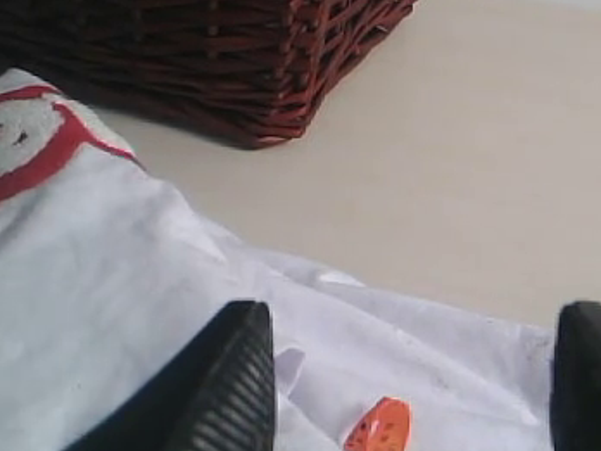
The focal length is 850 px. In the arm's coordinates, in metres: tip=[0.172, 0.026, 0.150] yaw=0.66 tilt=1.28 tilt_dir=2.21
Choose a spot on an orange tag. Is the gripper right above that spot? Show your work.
Orange tag: pixel (375, 439)
Spot straight below the gripper: below the picture
Offset right in the picture: about 0.004 m
Offset up in the picture: about 0.096 m
Picture right, in the arm's axes = (cos(yaw), sin(yaw)) = (cos(0.66), sin(0.66)) = (0.790, 0.613)
Picture up, in the arm's axes = (-sin(yaw), cos(yaw)) = (-0.613, 0.790)
Move = offset right * picture right + offset up * picture up = 0.004 * (0.790, 0.613) + 0.096 * (-0.613, 0.790) = (-0.056, 0.078) m
New position = tip + move = (0.172, 0.026) + (-0.056, 0.078) = (0.116, 0.104) m
Length of the move = sqrt((-0.056)^2 + 0.078^2) = 0.096 m
Lined up (within 0.02 m)? 0.096 >= 0.02, so no
